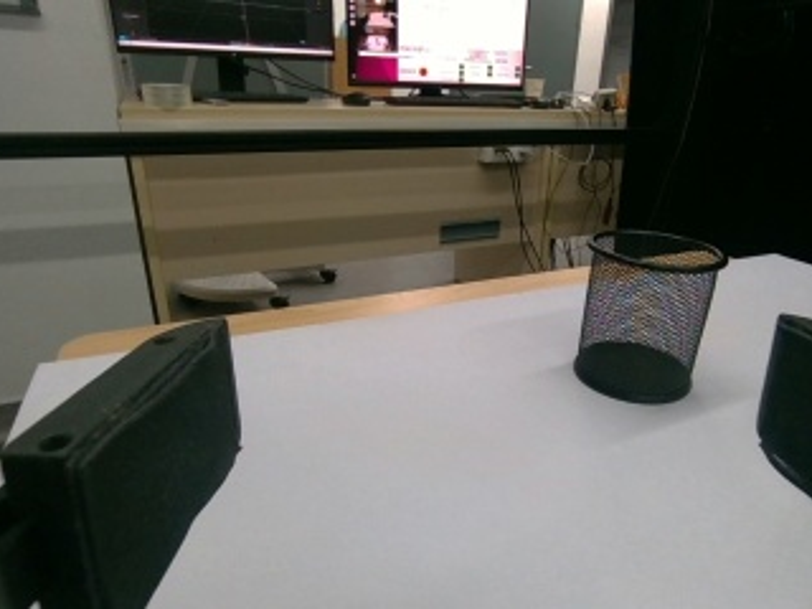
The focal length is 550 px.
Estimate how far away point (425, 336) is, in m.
0.455
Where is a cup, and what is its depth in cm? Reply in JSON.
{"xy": [653, 272], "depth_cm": 33.6}
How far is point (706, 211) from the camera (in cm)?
146.8
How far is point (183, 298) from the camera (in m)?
1.948
